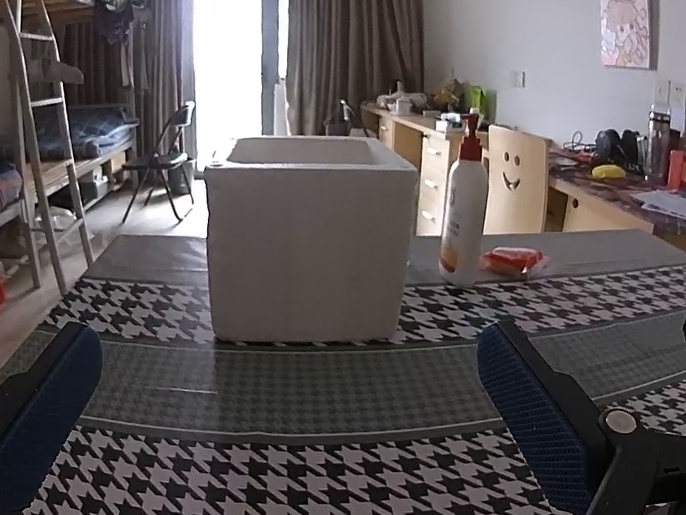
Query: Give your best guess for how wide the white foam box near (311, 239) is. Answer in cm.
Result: 16.9 cm
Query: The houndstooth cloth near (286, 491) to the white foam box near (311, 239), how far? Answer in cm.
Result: 19.7 cm
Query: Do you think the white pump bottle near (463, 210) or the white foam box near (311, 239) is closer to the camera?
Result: the white foam box
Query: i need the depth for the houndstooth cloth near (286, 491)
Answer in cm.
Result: 23.2 cm
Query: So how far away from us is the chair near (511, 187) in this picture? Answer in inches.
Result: 51.5 in
